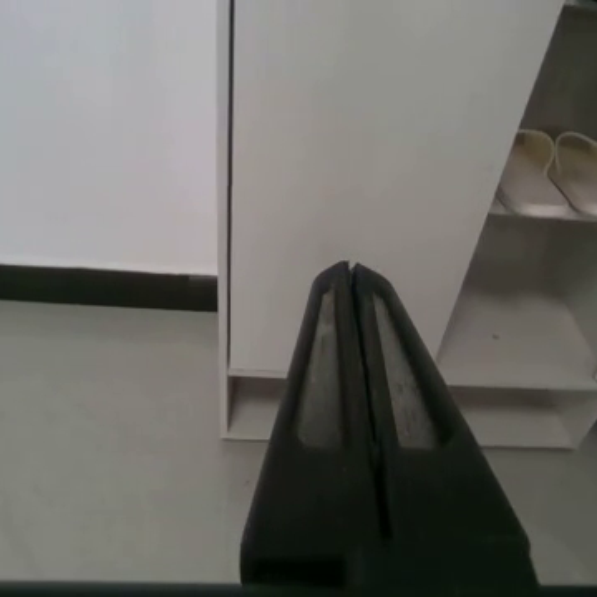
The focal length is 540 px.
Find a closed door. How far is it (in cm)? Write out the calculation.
Position in the image: (377, 166)
Opposite edges: (229, 179), (492, 194)
Apparent size = √((492 - 229)² + (194 - 179)²) = 263 px
True size ≈ 21.4 cm
Depth = focal length · true size / apparent size = 540 · 21.4 / 263 = 43.9 cm
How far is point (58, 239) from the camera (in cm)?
73.7
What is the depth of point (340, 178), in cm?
42.4
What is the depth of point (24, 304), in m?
0.786
